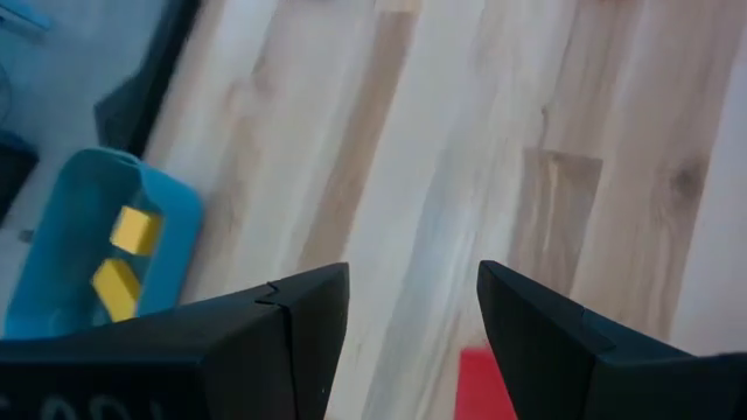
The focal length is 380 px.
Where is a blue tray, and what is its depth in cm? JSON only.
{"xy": [107, 181], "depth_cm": 30.6}
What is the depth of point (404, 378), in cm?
21.7
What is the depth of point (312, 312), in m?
0.074
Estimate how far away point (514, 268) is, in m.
0.206
